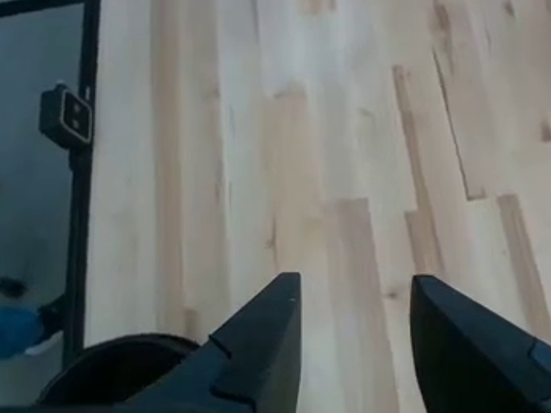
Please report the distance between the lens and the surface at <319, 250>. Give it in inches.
18.1
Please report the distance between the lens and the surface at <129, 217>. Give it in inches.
20.4
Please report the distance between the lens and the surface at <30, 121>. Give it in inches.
66.7
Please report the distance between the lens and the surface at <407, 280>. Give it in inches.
17.0
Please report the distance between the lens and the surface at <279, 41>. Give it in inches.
21.6
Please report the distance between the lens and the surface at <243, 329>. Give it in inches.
3.1
